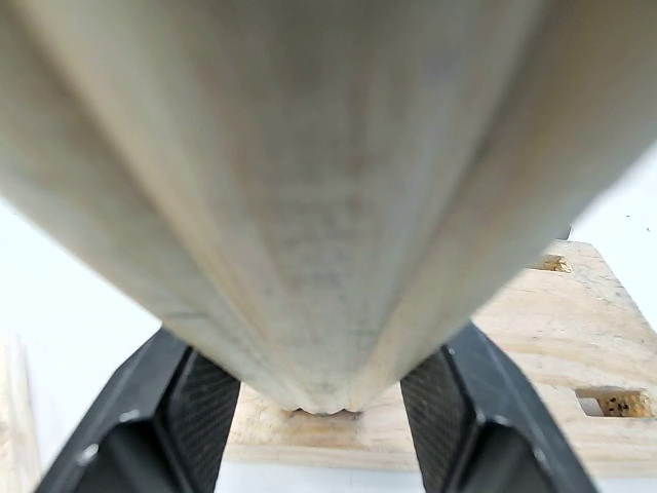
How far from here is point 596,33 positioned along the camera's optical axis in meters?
0.025

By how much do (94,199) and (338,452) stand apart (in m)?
0.097

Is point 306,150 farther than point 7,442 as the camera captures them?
No

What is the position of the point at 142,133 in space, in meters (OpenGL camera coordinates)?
(-0.018, 0.012, -0.029)

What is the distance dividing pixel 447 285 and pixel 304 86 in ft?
0.110

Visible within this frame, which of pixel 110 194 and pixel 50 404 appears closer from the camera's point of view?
pixel 110 194

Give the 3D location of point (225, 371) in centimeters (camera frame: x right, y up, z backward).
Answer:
(-2.4, -2.5, -7.2)

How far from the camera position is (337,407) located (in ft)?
0.275

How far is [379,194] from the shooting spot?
0.034 m

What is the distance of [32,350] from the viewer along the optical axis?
0.138 metres

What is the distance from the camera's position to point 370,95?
1.06 inches

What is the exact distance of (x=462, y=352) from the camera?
62 mm

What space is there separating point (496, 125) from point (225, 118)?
2.5 cm

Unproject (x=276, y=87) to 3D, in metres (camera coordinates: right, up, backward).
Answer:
(-0.004, 0.015, -0.027)

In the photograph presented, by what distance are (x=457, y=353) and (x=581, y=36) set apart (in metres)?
0.052

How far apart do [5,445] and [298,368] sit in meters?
0.136

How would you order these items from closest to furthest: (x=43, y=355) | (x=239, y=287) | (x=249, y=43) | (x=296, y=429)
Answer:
(x=249, y=43) → (x=239, y=287) → (x=296, y=429) → (x=43, y=355)

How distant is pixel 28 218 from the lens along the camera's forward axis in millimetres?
37

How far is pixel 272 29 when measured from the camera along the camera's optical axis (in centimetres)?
2.4

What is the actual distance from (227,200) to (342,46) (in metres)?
0.019

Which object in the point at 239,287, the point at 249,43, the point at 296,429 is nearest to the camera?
the point at 249,43

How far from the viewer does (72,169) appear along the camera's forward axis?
3.2 centimetres

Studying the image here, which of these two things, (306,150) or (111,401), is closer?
(306,150)
